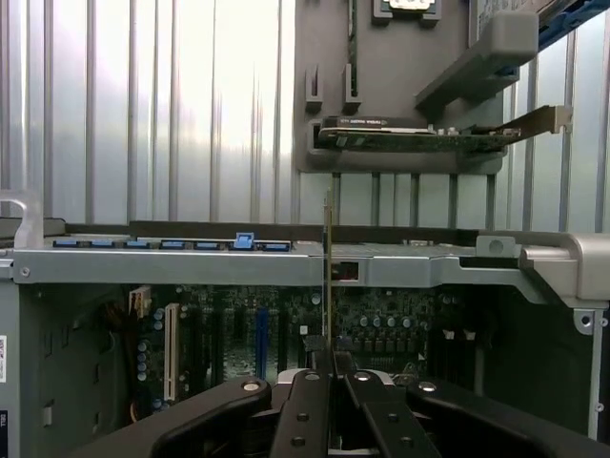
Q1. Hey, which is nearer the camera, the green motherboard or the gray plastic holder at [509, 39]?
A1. The green motherboard and the gray plastic holder at [509, 39] differ in depth, and the closer of them is the gray plastic holder.

